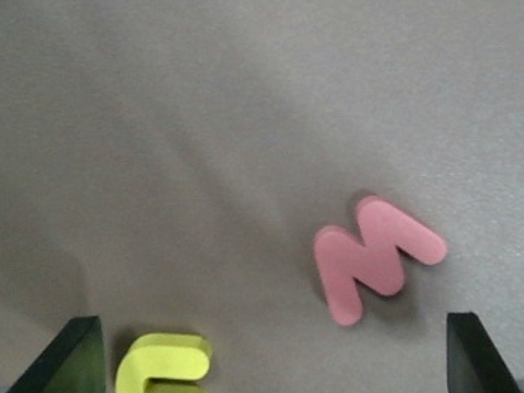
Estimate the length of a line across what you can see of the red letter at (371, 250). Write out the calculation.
Actual size ≈ 3.1 cm
Endpoints: (323, 287), (416, 218)
Size in pixels = sqrt((416 - 323)^2 + (287 - 218)^2) = 116 px
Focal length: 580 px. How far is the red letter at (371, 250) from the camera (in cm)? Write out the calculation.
Depth = focal length * actual size / size in pixels = 580 * 3.1 / 116 = 15.5 cm
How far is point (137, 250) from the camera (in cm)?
15.9
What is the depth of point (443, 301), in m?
0.16
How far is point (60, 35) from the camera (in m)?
0.15
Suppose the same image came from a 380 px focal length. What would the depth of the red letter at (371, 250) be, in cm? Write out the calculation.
Depth = focal length * actual size / size in pixels = 380 * 3.1 / 116 = 10.2 cm
